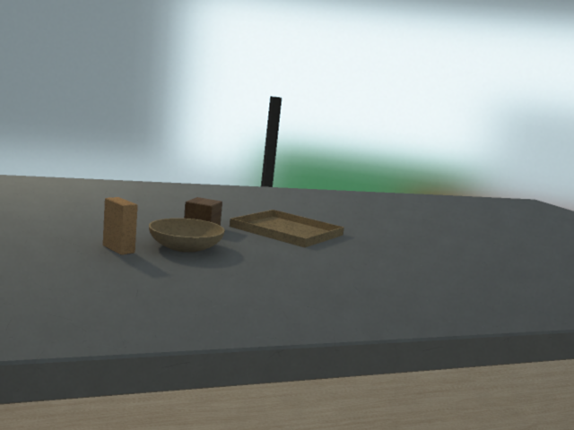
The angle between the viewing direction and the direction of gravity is 78 degrees.
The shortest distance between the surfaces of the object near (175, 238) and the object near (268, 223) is 7.6 cm.
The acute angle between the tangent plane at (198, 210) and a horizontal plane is 90 degrees.
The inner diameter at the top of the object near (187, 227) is 7.8 cm.
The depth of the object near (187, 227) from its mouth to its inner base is 1.7 cm.
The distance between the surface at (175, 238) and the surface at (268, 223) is 21.1 cm.
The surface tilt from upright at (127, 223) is 0 degrees.
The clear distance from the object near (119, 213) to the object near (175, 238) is 2.0 cm.
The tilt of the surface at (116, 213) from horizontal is 90 degrees.
